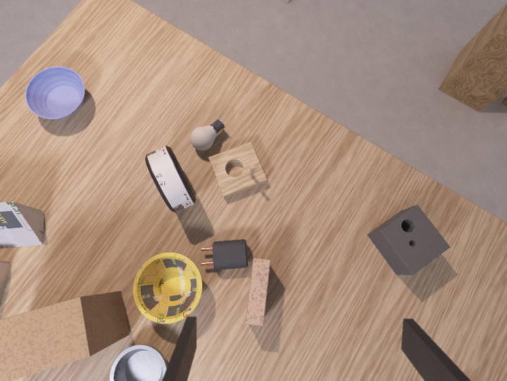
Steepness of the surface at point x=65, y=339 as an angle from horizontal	0 deg
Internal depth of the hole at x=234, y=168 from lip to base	1.2 centimetres
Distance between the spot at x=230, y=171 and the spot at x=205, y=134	6.5 centimetres
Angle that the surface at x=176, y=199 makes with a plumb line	35 deg
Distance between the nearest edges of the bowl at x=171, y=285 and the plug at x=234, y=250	1.4 centimetres
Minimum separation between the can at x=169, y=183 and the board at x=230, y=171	3.7 centimetres
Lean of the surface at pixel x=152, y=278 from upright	31 deg
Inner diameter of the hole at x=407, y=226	1.7 centimetres
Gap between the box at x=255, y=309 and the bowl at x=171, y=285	5.9 centimetres
